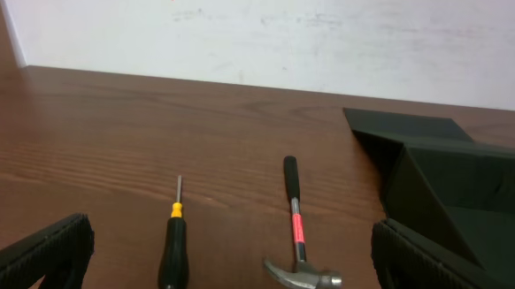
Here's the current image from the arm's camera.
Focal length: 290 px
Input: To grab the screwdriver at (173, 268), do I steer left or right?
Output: Left
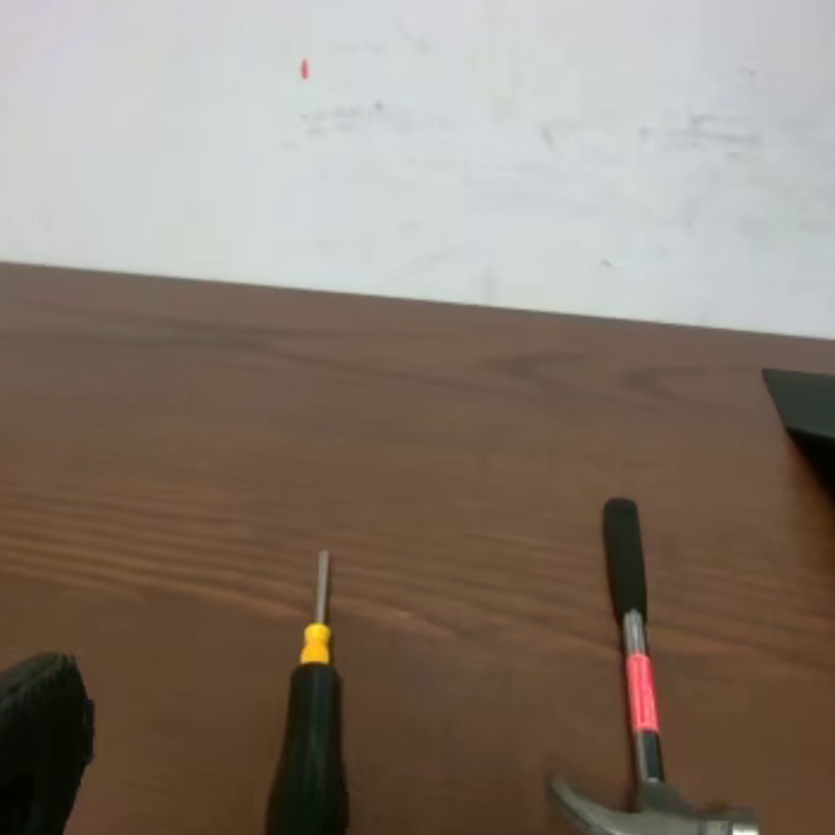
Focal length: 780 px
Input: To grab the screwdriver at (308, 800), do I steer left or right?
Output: Left
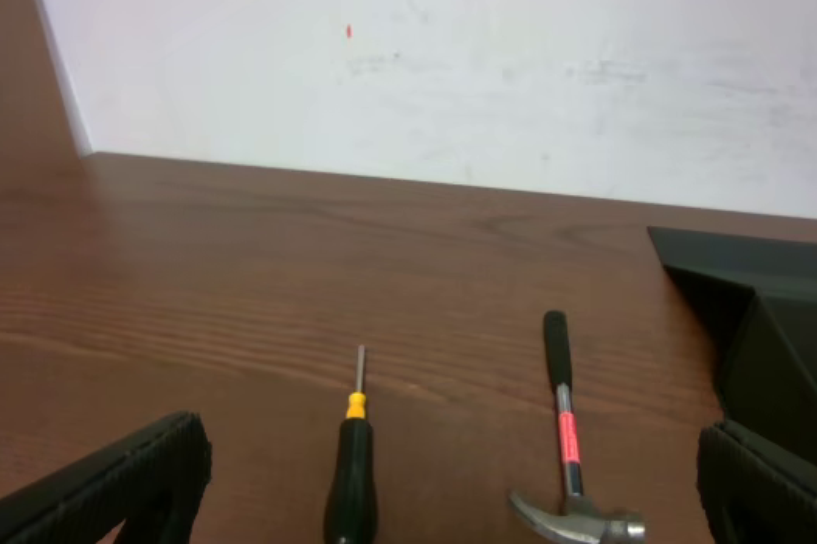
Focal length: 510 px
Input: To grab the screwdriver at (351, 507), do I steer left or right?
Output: Left
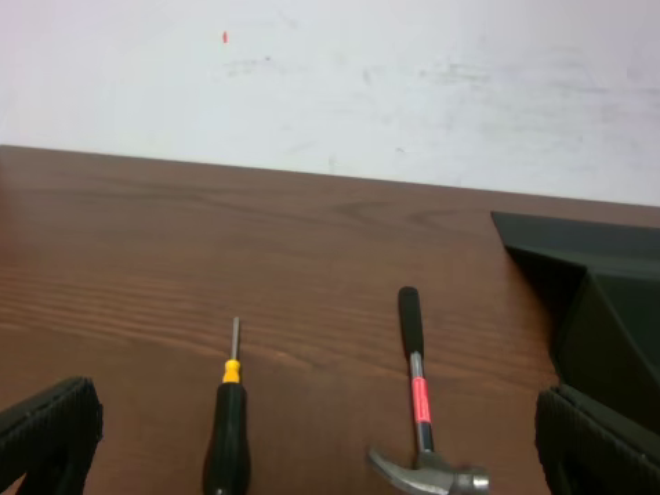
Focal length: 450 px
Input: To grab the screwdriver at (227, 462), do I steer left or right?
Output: Left
